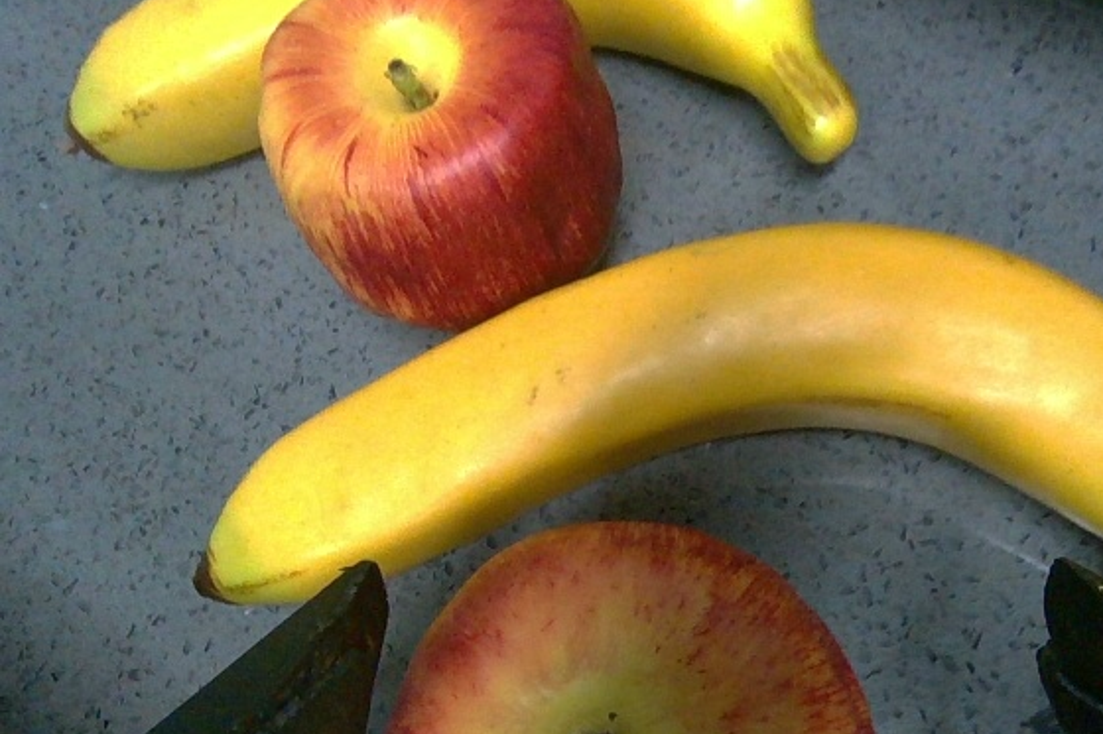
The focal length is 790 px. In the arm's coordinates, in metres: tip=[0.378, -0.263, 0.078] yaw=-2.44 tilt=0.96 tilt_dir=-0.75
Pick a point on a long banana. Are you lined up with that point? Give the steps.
Long banana: at (749, 368)
Spot straight below the gripper: (698, 574)
Offset right in the picture ≈ 0.008 m
Offset up in the picture ≈ 0.040 m
Picture right, in the arm's axes = (cos(yaw), sin(yaw)) = (cos(-2.44), sin(-2.44)) = (-0.764, -0.645)
Picture up, in the arm's axes = (-sin(yaw), cos(yaw)) = (0.645, -0.764)
Move = offset right × picture right + offset up × picture up = 0.008 × (-0.764, -0.645) + 0.040 × (0.645, -0.764) = (0.020, -0.036) m
New position = tip + move = (0.378, -0.263) + (0.020, -0.036) = (0.398, -0.299) m
Distance to move = √(0.020² + (-0.036)²) = 0.041 m
Lined up (within 0.02 m)? 0.041 ≥ 0.02, so no
